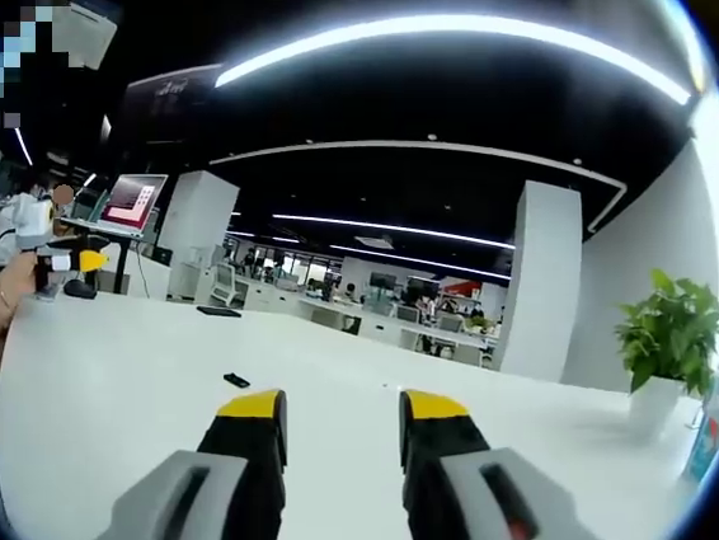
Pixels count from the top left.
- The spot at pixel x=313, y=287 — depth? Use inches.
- Roughly 166.5 in from the viewpoint.
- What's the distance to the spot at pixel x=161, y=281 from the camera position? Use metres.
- It's roughly 1.869 m from the lens.
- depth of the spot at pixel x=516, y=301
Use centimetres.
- Estimated at 226.1 cm.
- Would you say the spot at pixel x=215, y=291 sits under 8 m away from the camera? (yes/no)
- Yes.
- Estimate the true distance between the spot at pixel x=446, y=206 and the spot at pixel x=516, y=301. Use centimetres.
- I'd say 188.2 cm.
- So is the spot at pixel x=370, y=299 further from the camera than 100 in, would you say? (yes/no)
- Yes.
